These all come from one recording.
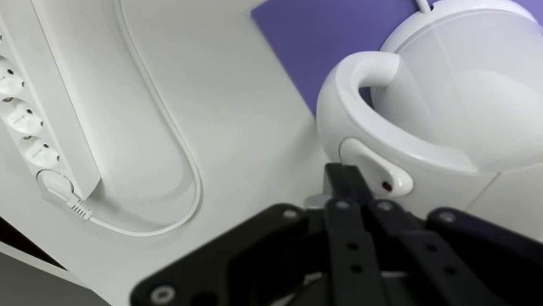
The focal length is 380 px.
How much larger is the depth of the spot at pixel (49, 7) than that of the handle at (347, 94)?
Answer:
12.1 centimetres.
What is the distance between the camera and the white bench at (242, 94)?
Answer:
35.4 centimetres.
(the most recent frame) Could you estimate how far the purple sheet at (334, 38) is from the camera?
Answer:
30.9 centimetres.
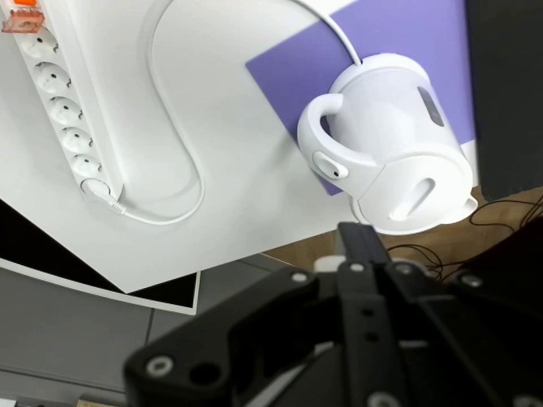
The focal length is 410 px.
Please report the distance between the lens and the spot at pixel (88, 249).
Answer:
74.4 centimetres.
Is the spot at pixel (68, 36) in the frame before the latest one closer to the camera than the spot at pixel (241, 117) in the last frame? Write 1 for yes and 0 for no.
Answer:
1
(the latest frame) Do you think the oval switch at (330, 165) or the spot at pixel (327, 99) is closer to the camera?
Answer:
The oval switch at (330, 165).
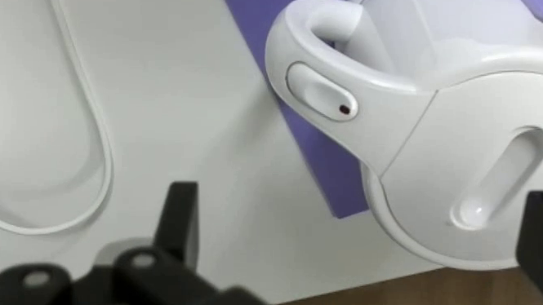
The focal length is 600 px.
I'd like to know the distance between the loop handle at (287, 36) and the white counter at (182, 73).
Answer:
18.2 centimetres.
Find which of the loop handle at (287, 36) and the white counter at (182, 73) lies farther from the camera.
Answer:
The white counter.
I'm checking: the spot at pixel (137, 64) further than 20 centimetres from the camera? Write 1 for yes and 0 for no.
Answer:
1
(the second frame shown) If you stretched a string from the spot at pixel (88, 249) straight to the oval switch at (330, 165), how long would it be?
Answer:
52.7 centimetres.
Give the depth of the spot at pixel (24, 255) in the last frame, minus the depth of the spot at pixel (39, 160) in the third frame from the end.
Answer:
17.7 centimetres.
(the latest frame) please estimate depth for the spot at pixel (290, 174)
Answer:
50.4 centimetres.
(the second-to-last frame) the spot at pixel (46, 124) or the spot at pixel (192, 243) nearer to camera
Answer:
The spot at pixel (46, 124).
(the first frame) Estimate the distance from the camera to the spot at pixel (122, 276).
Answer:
57.1 centimetres.
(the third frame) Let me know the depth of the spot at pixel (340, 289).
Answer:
56.9 centimetres.
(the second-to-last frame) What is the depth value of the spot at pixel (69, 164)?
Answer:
55.4 centimetres.
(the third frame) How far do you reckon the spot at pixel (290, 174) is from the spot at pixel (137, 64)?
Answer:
15.5 centimetres.
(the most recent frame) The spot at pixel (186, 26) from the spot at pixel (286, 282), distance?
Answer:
26.4 centimetres.
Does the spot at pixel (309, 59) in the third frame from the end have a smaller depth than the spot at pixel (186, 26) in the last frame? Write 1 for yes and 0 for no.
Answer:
1
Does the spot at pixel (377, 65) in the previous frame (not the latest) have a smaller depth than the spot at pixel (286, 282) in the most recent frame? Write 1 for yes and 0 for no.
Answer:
1
